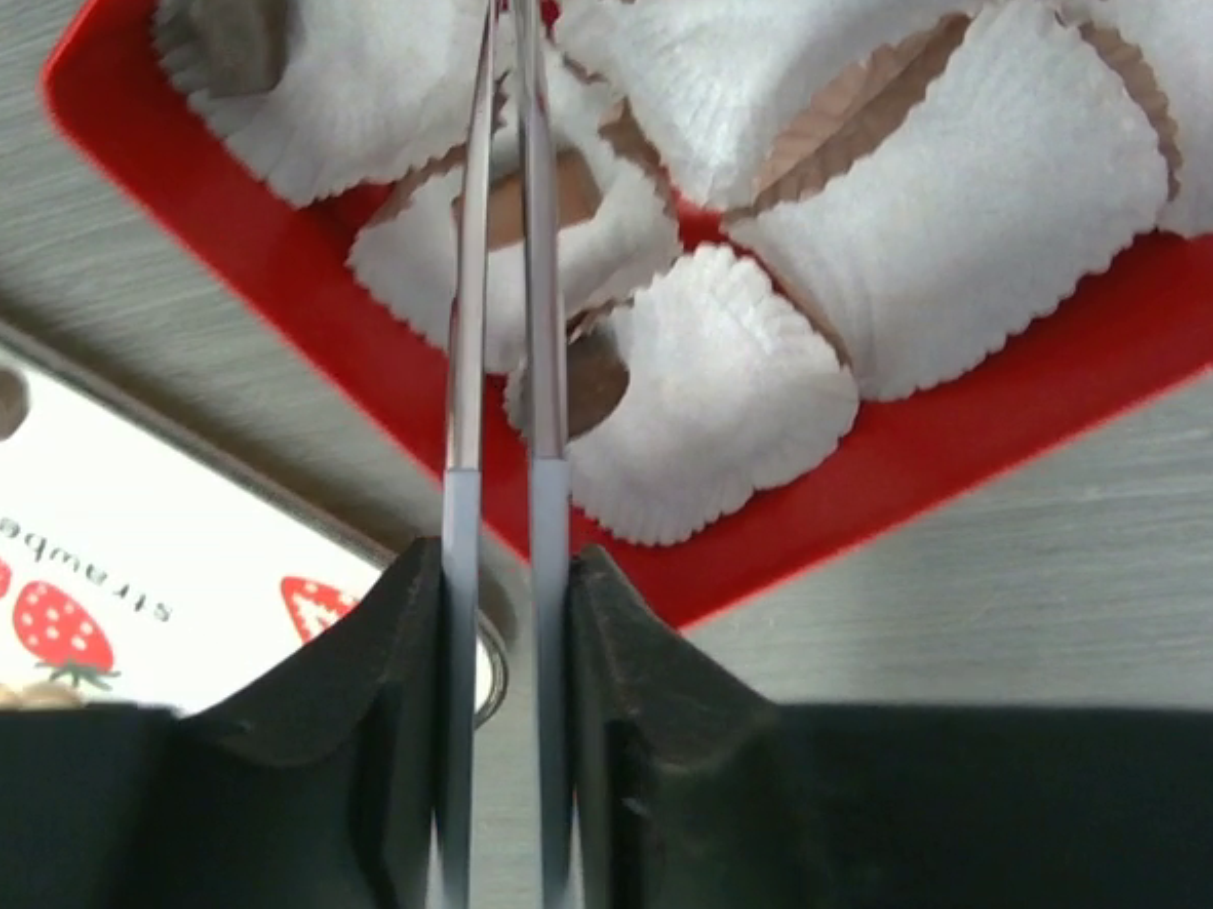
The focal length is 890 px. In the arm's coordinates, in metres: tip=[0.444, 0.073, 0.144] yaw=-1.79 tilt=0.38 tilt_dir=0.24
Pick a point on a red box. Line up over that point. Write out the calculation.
Red box: at (1099, 356)
Where the gripper would land: (575, 317)
Gap right in the image ≈ 0.120 m
Gap up in the image ≈ 0.009 m (as if seen from straight overhead; perspective puts the point's pixel below the landing spot)
Image right, in the arm's axes = (cos(yaw), sin(yaw)) = (cos(-1.79), sin(-1.79)) = (-0.217, -0.976)
Image up, in the arm's axes = (-sin(yaw), cos(yaw)) = (0.976, -0.217)
Move = gap right × image right + gap up × image up = 0.120 × (-0.217, -0.976) + 0.009 × (0.976, -0.217) = (-0.017, -0.119) m
Goal = tip + move = (0.444, 0.073) + (-0.017, -0.119) = (0.427, -0.046) m
Length of the move = √((-0.017)² + (-0.119)²) = 0.120 m
Already lined up (within 0.02 m)? 0.120 ≥ 0.02, so no
